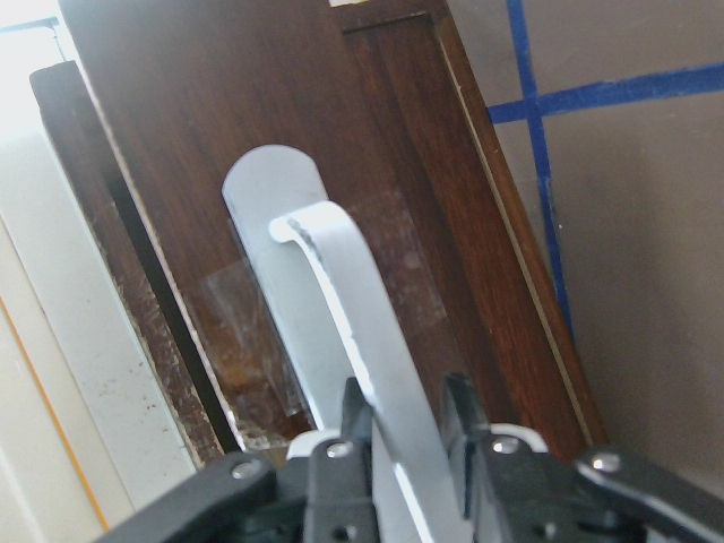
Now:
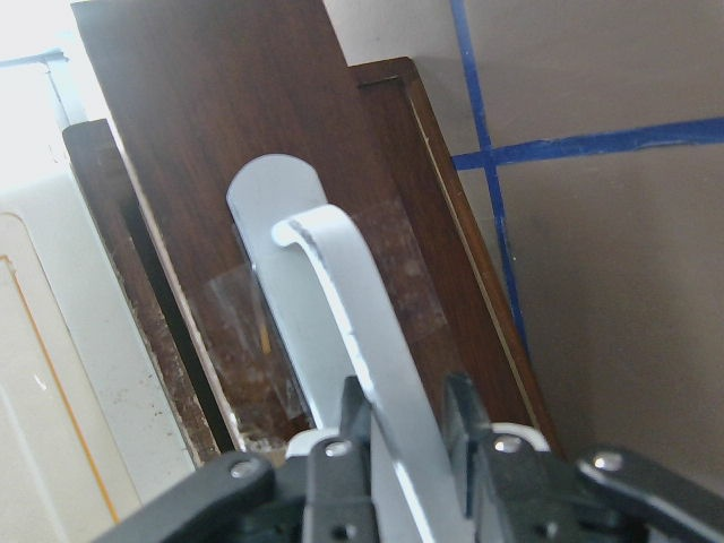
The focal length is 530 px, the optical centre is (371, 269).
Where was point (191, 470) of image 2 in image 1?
[191, 470]
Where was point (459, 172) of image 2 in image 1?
[496, 126]
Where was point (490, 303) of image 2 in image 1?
[530, 278]
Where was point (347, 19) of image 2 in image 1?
out of view
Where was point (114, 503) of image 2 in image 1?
[103, 508]
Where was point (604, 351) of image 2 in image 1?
[668, 333]
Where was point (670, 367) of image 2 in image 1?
out of view
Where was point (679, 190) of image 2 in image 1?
out of view
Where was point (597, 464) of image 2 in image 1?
on the gripper
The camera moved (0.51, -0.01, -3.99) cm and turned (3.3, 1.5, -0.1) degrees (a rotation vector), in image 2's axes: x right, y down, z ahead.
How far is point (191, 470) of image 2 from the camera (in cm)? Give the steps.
Same point in image 1: (191, 470)
Lens distortion: small
Without the rotation = (191, 470) rotated by (-3.3, -1.5, 0.1) degrees = (170, 508)
Shift in y = 508 - 470 = 38 px
Pixels from centre = 508 - 269 = 239 px
Depth = (focal length × move down - pixels from centre × move ahead) / shift = (530 × (-0.01) - 239 × (-3.99)) / 38 = (-5.3 - (-953.61)) / 38 = 948.31 / 38 = 25.0 cm
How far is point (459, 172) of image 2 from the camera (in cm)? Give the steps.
Same point in image 1: (496, 126)
Lens distortion: small
Without the rotation = (496, 126) rotated by (-3.3, -1.5, 0.1) degrees = (480, 159)
Shift in x = 480 - 459 = 21 px
Pixels from centre = 480 - 371 = 109 px
Depth = (focal length × move right - pixels from centre × move ahead) / shift = (530 × 0.51 - 109 × (-3.99)) / 21 = (270.3 - (-434.91)) / 21 = 705.21 / 21 = 33.6 cm
